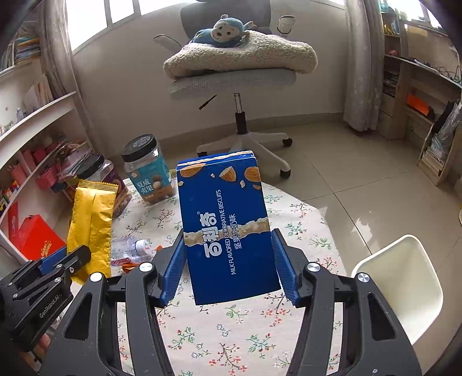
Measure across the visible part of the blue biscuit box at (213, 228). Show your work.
True span ≈ 5.2 cm
Opposite edges: (183, 234), (267, 220)
Apparent span = sqrt((267 - 183)^2 + (234 - 220)^2) = 85 px
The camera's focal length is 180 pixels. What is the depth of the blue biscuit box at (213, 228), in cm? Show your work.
Depth = focal length * true span / apparent span = 180 * 5.2 / 85 = 11.0 cm
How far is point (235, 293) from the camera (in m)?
0.094
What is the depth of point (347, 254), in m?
0.495
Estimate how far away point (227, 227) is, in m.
0.104
